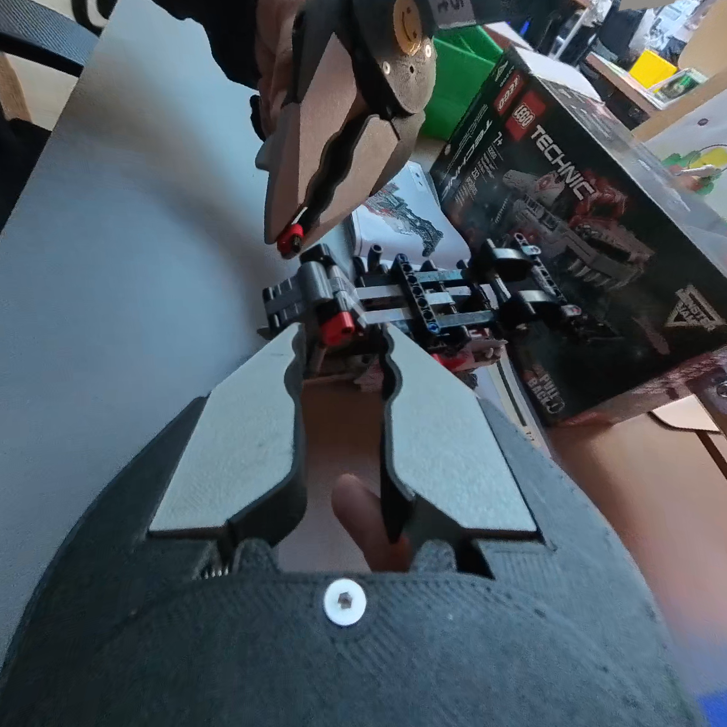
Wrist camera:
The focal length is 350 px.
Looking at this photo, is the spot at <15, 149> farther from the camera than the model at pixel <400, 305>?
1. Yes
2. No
1. Yes
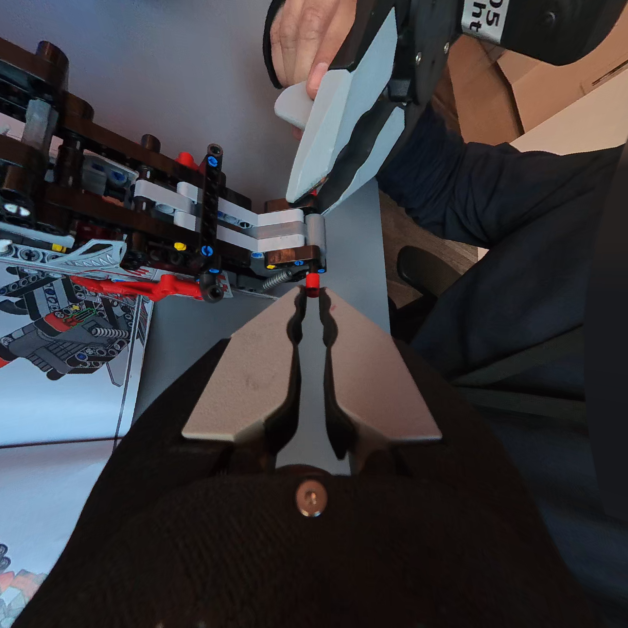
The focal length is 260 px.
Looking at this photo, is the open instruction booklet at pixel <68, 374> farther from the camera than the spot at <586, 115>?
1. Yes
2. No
2. No
